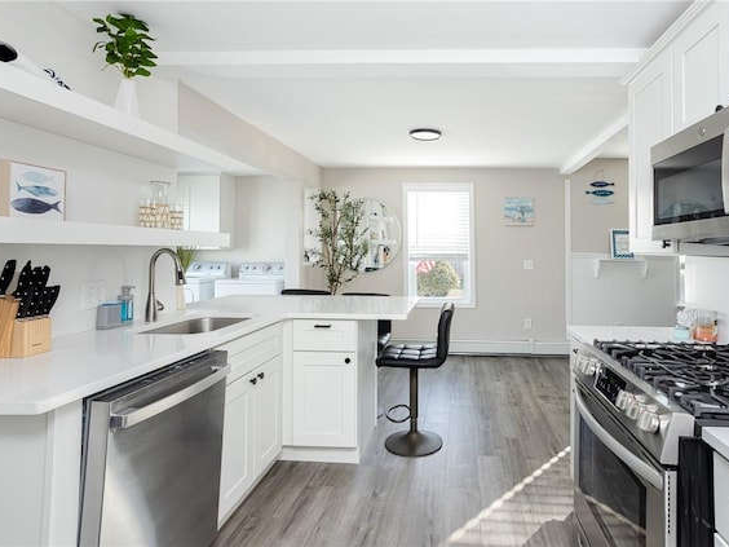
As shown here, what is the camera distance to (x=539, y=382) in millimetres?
4673

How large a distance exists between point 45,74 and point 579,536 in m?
2.67

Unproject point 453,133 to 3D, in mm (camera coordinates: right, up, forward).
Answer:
(801, 1259, 4298)

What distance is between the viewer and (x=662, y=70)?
208 cm

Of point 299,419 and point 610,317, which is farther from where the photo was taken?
point 610,317

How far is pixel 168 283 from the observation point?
113 inches

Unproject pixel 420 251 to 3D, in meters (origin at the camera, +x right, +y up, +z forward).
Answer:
(0.72, 0.28, 6.11)

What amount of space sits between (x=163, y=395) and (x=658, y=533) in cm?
149

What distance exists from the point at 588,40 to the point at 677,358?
5.25 feet

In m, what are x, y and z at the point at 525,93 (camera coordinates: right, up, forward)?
(1.09, 1.22, 3.22)

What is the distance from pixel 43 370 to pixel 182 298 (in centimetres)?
147

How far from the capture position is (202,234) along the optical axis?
262 cm

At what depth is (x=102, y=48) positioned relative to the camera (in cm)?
233

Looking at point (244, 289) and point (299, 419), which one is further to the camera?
point (244, 289)

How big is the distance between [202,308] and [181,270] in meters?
0.39

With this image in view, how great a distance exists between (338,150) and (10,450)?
4.28m

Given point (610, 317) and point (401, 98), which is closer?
point (401, 98)

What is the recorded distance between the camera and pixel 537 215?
589 centimetres

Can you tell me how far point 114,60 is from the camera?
2.15m

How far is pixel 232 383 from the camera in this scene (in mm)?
2162

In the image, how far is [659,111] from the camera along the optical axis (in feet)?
6.88

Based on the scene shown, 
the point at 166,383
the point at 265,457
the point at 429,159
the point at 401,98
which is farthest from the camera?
the point at 429,159

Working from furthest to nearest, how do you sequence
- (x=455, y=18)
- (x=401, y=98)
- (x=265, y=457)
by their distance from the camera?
(x=401, y=98) > (x=265, y=457) > (x=455, y=18)
